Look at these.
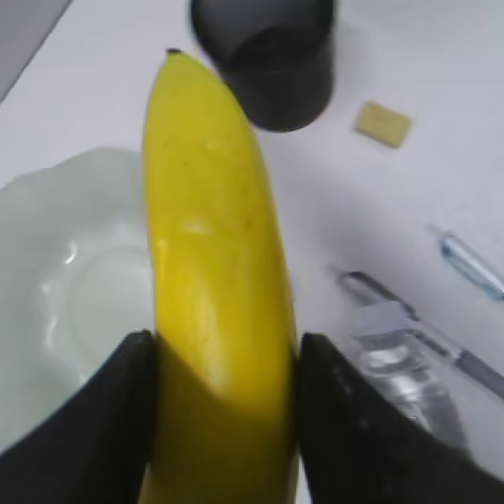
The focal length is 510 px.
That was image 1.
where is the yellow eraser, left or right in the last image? right
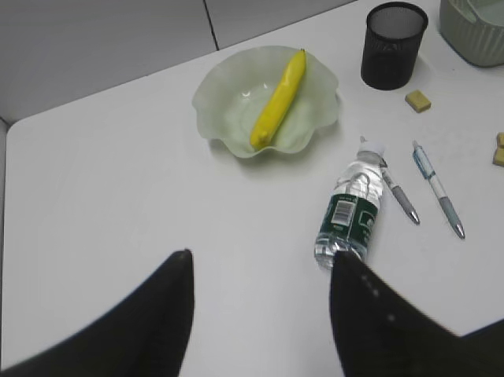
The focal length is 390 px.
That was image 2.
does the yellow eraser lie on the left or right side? right
